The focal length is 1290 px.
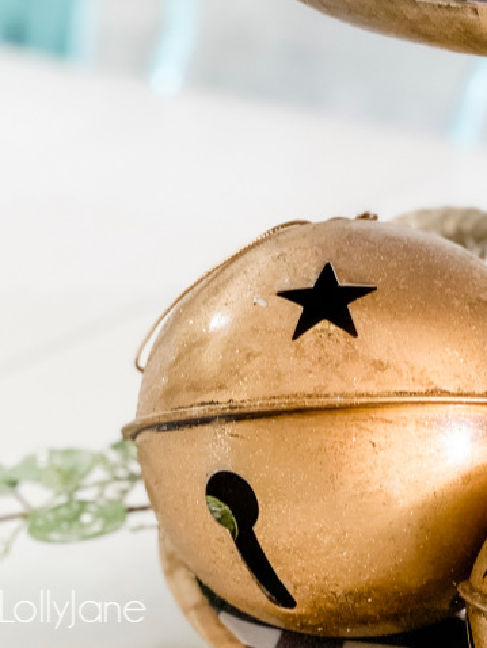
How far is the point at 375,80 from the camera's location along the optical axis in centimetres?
287

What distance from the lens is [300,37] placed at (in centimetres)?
290

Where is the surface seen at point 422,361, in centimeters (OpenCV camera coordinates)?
(6, 1, 43)

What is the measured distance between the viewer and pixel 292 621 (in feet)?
1.52

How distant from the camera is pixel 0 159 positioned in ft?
3.72

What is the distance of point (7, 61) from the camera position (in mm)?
1335

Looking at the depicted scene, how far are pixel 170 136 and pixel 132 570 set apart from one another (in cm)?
64

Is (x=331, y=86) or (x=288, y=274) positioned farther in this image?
(x=331, y=86)

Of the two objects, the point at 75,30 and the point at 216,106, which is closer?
the point at 216,106

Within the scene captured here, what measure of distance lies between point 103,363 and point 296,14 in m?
2.23

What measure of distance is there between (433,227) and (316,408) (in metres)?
0.21

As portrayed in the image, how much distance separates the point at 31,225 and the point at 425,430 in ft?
2.12

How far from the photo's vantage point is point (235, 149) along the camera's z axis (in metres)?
1.16

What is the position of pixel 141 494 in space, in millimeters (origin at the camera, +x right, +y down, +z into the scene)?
(-53, 89, 676)

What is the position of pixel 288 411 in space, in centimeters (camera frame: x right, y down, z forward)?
(1, 3, 42)

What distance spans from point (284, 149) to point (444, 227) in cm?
57

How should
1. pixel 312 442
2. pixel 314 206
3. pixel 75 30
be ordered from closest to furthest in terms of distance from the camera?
pixel 312 442, pixel 314 206, pixel 75 30

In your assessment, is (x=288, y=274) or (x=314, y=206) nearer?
(x=288, y=274)

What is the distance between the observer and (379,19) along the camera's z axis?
1.40ft

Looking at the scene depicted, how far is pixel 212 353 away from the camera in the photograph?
1.47 ft

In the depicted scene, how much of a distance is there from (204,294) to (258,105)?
2.70 ft

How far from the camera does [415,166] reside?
1113mm

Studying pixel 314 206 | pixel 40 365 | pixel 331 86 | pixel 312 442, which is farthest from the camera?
pixel 331 86
